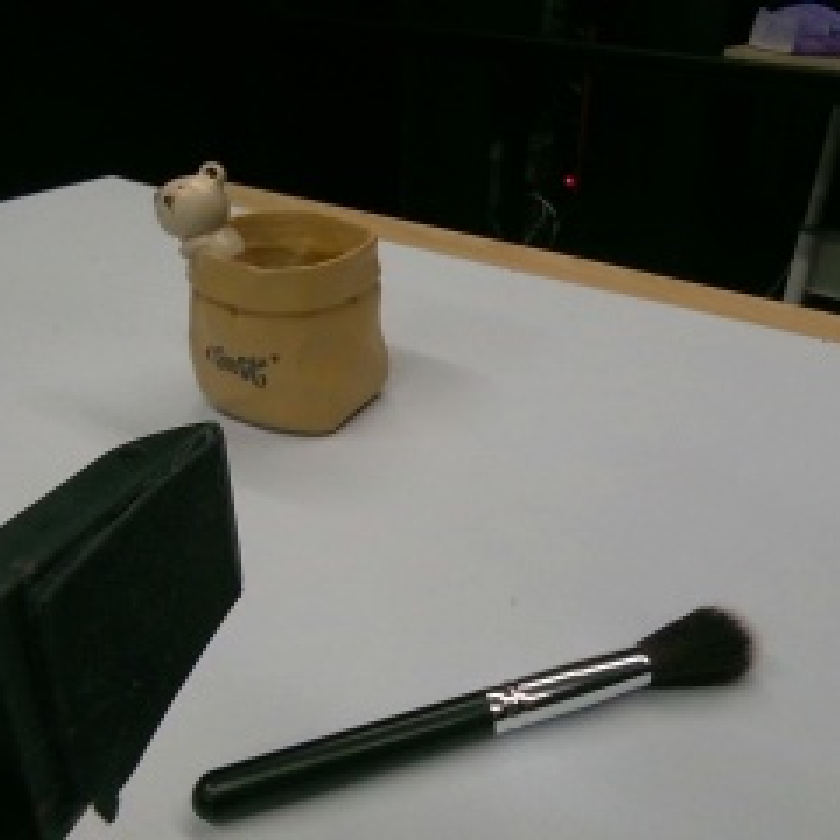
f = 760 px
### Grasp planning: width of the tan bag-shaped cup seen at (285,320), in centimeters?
7.7 centimeters.

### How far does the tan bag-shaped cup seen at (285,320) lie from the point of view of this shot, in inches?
11.6 inches.

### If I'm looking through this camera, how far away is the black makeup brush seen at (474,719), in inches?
7.7 inches.

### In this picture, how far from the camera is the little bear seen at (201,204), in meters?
0.290 meters.

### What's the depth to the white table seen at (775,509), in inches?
11.6 inches.

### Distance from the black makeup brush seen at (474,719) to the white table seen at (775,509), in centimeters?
15.3 centimeters.

